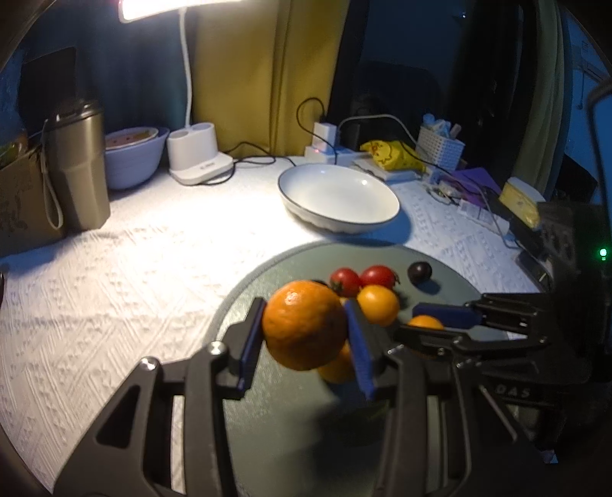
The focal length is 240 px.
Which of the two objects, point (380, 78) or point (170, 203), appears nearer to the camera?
point (170, 203)

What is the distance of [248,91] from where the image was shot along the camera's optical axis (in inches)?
13.53

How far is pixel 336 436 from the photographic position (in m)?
0.115

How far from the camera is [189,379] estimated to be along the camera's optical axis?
0.197 feet

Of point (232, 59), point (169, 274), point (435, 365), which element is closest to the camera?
point (435, 365)

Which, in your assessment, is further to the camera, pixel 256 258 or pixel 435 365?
pixel 256 258

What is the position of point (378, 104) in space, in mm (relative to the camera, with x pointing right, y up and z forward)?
(203, 386, 529)

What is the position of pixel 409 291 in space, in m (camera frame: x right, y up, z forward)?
(0.110, -0.046, 0.224)

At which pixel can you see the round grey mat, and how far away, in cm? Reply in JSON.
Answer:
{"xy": [290, 439], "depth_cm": 11.2}

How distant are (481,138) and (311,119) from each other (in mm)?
914

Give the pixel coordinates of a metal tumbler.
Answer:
(78, 164)

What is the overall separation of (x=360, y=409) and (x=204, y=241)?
22.1cm

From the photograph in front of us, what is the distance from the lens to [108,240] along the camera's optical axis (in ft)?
0.685

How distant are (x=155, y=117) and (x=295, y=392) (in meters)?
0.457

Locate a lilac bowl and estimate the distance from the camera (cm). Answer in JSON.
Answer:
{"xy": [132, 158], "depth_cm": 25.5}

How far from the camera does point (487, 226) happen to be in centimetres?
36.4

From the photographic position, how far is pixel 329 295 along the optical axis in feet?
0.341

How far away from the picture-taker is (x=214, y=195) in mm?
318

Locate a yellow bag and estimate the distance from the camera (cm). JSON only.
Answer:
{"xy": [394, 154], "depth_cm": 42.3}

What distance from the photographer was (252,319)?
98 millimetres

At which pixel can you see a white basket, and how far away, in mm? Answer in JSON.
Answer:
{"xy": [439, 147], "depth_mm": 456}

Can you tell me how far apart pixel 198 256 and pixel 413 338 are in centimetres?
20.7
